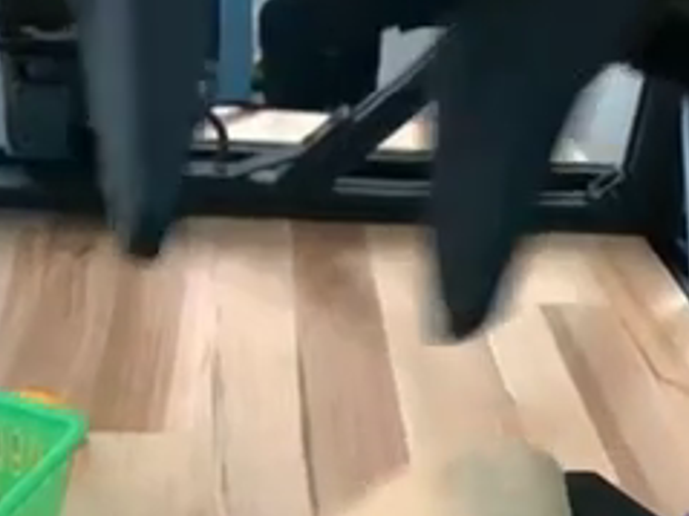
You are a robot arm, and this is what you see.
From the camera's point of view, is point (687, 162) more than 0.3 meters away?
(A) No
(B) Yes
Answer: B
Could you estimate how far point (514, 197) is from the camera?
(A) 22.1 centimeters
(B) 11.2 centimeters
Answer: B
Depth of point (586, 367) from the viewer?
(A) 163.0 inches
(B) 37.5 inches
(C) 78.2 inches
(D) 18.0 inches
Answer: D
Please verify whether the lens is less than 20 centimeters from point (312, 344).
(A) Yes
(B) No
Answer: B
